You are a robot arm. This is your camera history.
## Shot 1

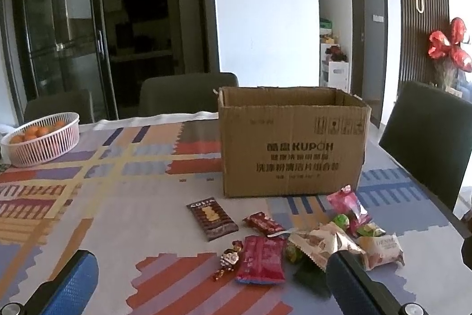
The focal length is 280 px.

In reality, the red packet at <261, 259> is 5 cm wide.
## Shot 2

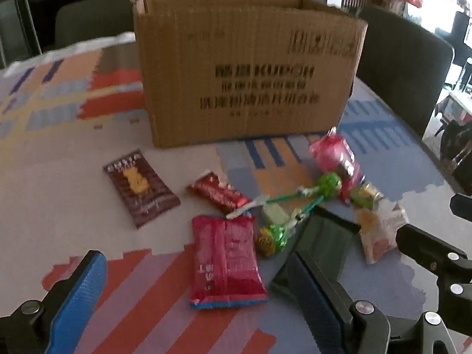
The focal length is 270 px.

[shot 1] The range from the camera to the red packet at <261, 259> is 31 cm.
